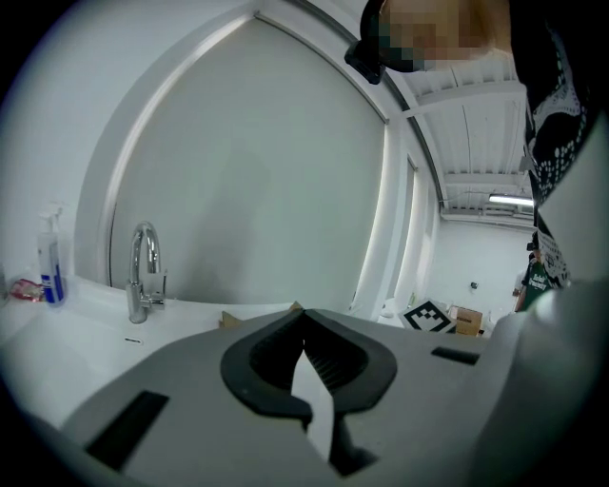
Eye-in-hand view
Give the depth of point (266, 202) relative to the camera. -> Looks like 0.632 m.
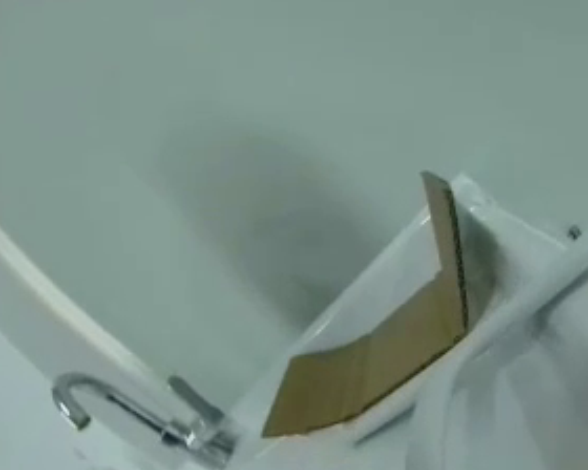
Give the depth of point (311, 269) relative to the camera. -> Looks like 0.569 m.
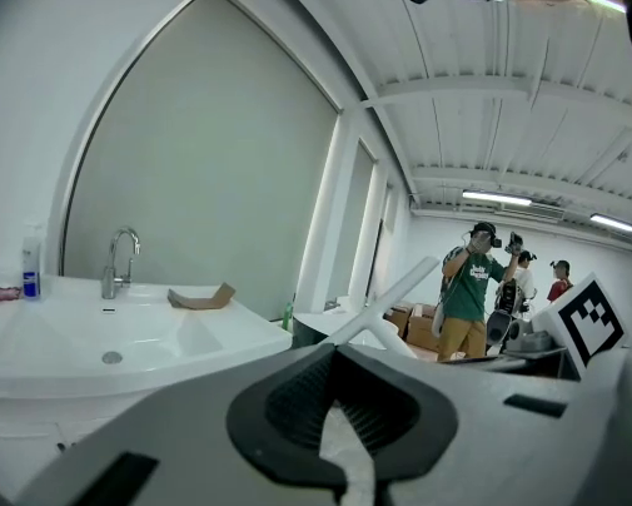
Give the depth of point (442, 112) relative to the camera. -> Looks like 1.555 m.
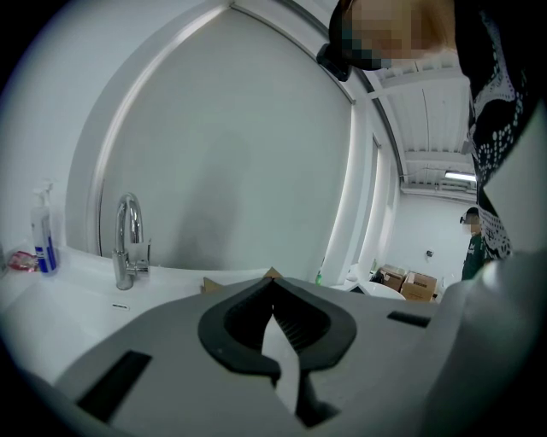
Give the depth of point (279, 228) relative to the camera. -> Looks like 0.788 m.
